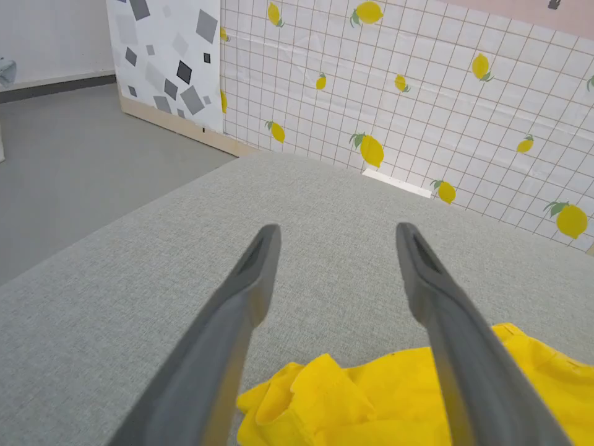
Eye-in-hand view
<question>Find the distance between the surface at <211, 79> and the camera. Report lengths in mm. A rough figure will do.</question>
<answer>1076 millimeters</answer>
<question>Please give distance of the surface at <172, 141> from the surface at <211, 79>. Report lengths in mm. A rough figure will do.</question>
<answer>328 millimeters</answer>
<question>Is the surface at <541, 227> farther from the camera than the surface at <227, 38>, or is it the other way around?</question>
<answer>The surface at <227, 38></answer>
